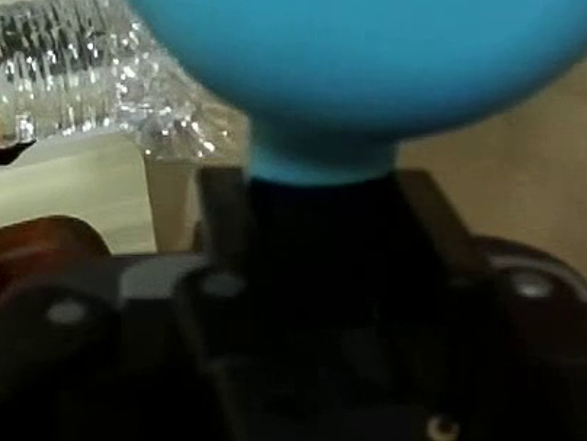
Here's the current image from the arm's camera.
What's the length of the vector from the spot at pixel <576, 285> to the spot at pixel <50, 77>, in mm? 377 mm
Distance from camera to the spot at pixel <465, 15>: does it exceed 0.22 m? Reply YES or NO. NO
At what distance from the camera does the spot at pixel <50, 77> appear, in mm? 478 mm
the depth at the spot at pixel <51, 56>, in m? 0.477 m
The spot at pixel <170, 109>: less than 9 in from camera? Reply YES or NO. NO
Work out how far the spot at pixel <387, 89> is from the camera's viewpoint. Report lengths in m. 0.119 m
